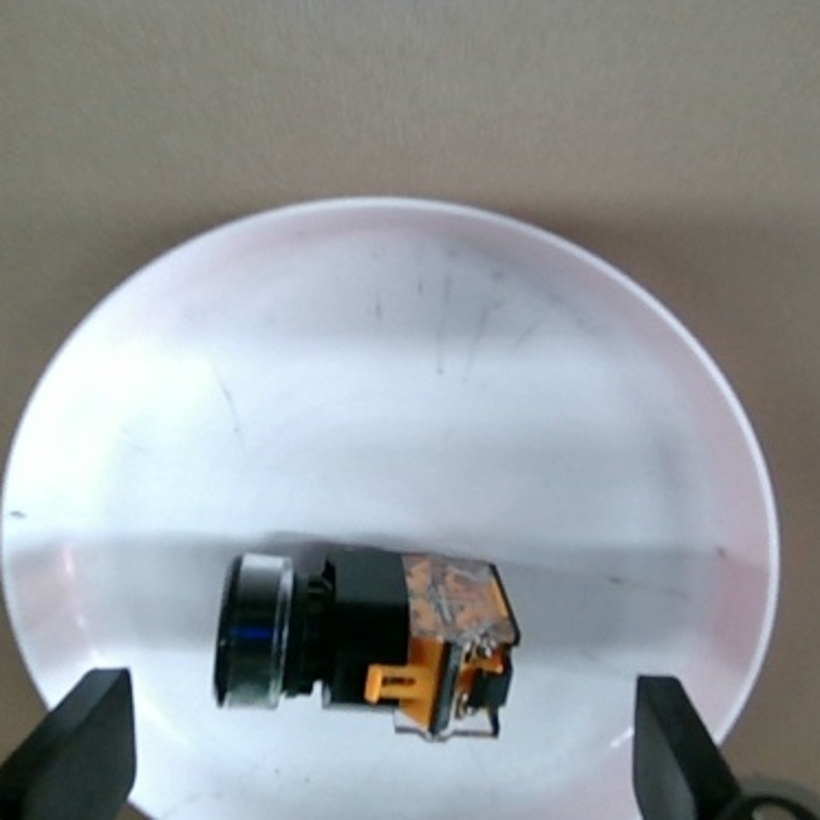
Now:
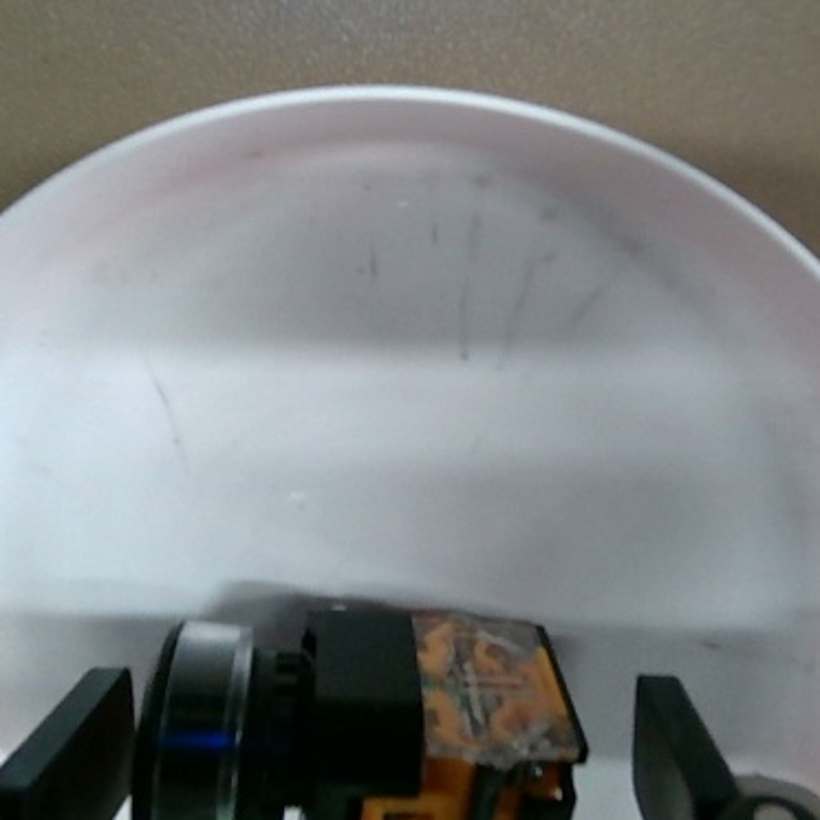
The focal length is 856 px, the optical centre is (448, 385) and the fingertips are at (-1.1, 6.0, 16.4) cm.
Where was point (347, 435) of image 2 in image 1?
[357, 425]
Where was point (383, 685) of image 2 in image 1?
[382, 594]
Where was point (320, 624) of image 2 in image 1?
[337, 560]
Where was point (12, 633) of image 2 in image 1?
[111, 565]
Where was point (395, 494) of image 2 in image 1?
[390, 467]
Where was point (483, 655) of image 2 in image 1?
[451, 581]
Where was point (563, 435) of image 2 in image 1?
[508, 426]
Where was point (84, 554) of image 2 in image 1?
[168, 508]
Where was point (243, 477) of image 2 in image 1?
[283, 454]
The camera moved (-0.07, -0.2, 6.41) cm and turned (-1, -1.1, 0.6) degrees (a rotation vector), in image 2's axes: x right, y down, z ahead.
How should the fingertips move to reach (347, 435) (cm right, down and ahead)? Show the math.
In image 1: (357, 425)
Lens distortion: small
With the camera's turn undone = (357, 425) rotated by (1, 1.1, -0.6) degrees = (374, 411)
Parallax in x = 374 - 347 = 27 px
Pixels from centre = 374 - 448 = -74 px
Depth = (focal length × move right - pixels from centre × move ahead) / parallax = (856 × (-0.07) - (-74) × 6.41) / 27 = (-59.92 - (-474.34)) / 27 = 414.42 / 27 = 15.3 cm
Right of the camera = (x - centre x) × depth / focal length = (347 - 448) × 15.3 / 856 = -1.8 cm
Down from the camera = (y - centre y) × depth / focal length = (435 - 385) × 15.3 / 856 = 0.9 cm
From the fingertips = (right, down, depth) - fingertips = (-1.8, 0.9, 15.3) - (-1.1, 6.0, 16.4) = (-0.7, -5.1, -1.1) cm
If I closed now, would that point be between the fingertips? no
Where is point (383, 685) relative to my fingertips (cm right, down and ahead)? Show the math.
In image 1: (382, 594)
Lens distortion: small
With the camera's turn undone = (382, 594) rotated by (1, 1.1, -0.6) degrees = (401, 579)
Parallax in y = 579 - 685 = -106 px
Pixels from centre = 579 - 385 = 194 px
Depth = (focal length × move down - pixels from centre × move ahead) / parallax = (856 × (-0.2) - 194 × 6.41) / (-106) = (-171.2 - 1243.54) / (-106) = -1414.74 / (-106) = 13.3 cm
Right of the camera = (x - centre x) × depth / focal length = (383 - 448) × 13.3 / 856 = -1.0 cm
Down from the camera = (y - centre y) × depth / focal length = (685 - 385) × 13.3 / 856 = 4.7 cm
From the fingertips = (right, down, depth) - fingertips = (-1.0, 4.7, 13.3) - (-1.1, 6.0, 16.4) = (0.1, -1.3, -3.1) cm
If I closed now, would that point be between the fingertips? maybe
